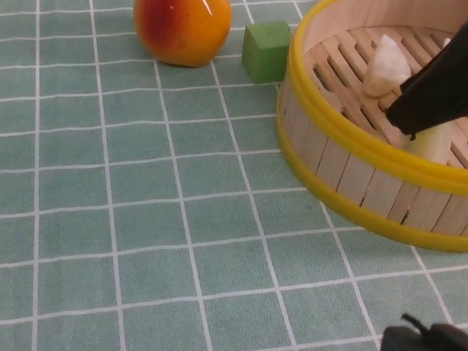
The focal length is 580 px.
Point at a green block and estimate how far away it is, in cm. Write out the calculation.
Pixel: (267, 42)
Endpoints: (266, 22), (266, 83)
Span in the image = 83 − 22 = 61 px
True span ≈ 4.8 cm
Distance from the camera = focal length × true span ÷ span in the image = 580 × 4.8 ÷ 61 = 45.6 cm
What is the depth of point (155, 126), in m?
0.454
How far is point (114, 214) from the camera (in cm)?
39.5
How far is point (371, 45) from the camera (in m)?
0.470
